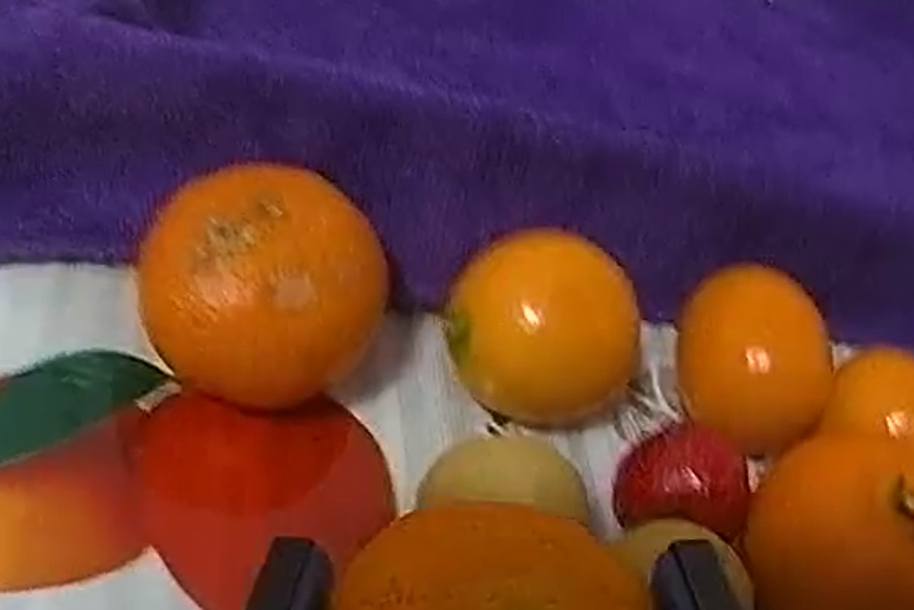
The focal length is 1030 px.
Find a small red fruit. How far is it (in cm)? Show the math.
Location: (688, 470)
Opposite edges: (616, 469), (750, 488)
Apparent span = √((750 - 616)² + (488 - 469)²) = 135 px
Real span ≈ 2.3 cm
Depth = focal length · real span / apparent span = 1030 · 2.3 / 135 = 17.5 cm
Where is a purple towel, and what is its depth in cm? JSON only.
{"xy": [503, 15], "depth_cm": 28.2}
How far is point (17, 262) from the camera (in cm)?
17.2
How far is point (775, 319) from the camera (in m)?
0.19
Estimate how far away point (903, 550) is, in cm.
14.9
